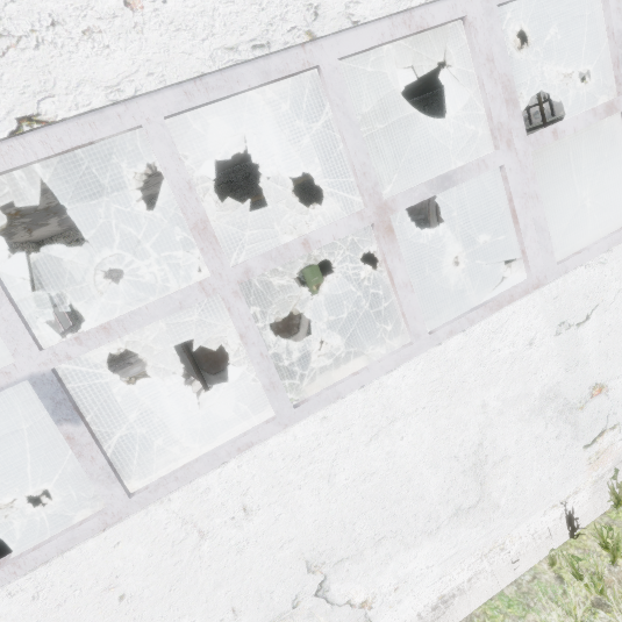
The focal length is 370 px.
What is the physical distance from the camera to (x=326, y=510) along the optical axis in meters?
3.12

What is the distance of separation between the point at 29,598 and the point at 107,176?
11.2 m

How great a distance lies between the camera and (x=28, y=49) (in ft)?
6.37

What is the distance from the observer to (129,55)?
2.11 metres

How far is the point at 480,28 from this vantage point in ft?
9.48

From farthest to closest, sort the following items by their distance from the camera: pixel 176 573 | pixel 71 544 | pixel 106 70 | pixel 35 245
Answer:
pixel 35 245 > pixel 176 573 > pixel 71 544 > pixel 106 70

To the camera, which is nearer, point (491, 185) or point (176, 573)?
point (176, 573)

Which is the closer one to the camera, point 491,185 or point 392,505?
point 392,505

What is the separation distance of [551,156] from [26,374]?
1643 cm

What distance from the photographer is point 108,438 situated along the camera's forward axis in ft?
34.2

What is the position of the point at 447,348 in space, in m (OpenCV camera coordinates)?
(1.14, 0.31, 3.25)

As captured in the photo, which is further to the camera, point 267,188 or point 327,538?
point 267,188

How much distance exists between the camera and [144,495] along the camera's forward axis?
264 cm

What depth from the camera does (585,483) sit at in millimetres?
4121

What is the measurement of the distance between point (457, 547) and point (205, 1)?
482cm

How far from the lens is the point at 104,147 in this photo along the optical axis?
27.0 ft

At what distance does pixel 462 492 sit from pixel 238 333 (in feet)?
8.46

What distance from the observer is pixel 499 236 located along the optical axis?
1056 cm

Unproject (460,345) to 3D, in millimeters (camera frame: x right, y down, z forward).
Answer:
(1275, 289, 3296)

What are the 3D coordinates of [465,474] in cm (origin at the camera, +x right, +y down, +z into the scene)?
(139, 148, 356)

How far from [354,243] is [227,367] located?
8.66m

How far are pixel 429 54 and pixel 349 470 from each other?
1441cm

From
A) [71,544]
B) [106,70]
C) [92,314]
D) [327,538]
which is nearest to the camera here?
[106,70]
